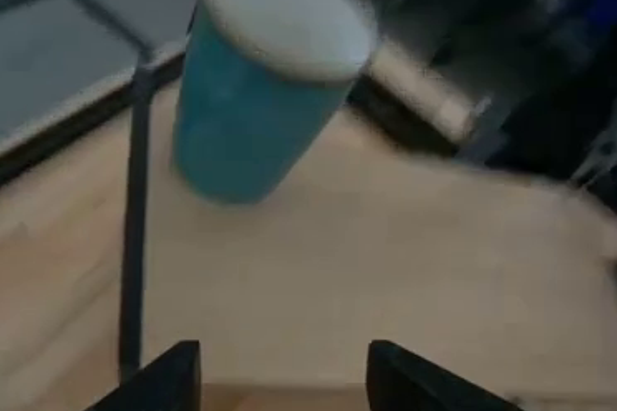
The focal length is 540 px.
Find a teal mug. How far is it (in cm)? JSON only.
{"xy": [256, 87], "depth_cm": 25.7}
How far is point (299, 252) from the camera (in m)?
0.35
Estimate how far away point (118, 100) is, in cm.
54.3
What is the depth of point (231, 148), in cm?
30.2
